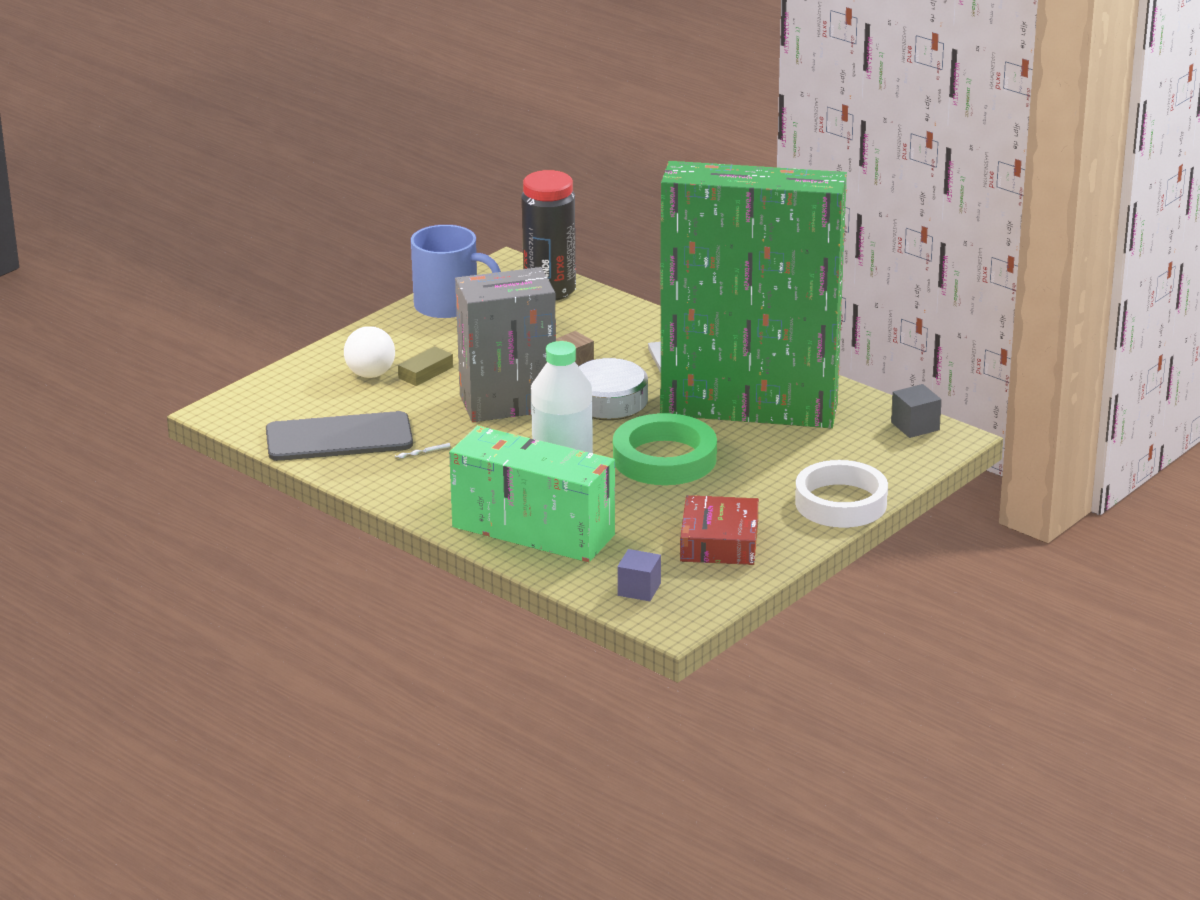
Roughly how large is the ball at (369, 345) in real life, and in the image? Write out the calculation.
True size ~ 5.5 cm
Opposite edges: (369, 327), (369, 377)
Apparent size = 377 - 327 = 50 px
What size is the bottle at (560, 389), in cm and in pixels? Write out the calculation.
True size ~ 10.8 cm
Opposite edges: (560, 341), (562, 445)
Apparent size = sqrt((562 - 560)**2 + (445 - 341)**2) = 104 px
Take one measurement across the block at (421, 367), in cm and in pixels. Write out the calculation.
True size ~ 6.6 cm
Opposite edges: (400, 378), (451, 353)
Apparent size = sqrt((451 - 400)**2 + (378 - 353)**2) = 57 px
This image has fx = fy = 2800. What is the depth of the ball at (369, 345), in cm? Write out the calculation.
Distance = focal length * true size / apparent size = 2800 * 5.5 / 50 = 308.0 cm
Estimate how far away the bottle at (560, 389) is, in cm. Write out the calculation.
Distance = focal length * true size / apparent size = 2800 * 10.8 / 104 = 290.8 cm
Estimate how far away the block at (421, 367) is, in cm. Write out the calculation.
Distance = focal length * true size / apparent size = 2800 * 6.6 / 57 = 324.2 cm
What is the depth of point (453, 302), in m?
3.247
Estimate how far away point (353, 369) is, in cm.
311.2
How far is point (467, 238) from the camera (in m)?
3.270
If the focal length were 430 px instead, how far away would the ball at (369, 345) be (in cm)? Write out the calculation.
Distance = focal length * true size / apparent size = 430 * 5.5 / 50 = 47.3 cm
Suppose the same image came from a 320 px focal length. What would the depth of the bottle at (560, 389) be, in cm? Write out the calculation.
Distance = focal length * true size / apparent size = 320 * 10.8 / 104 = 33.2 cm
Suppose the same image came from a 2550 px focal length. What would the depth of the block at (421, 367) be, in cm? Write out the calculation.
Distance = focal length * true size / apparent size = 2550 * 6.6 / 57 = 295.3 cm
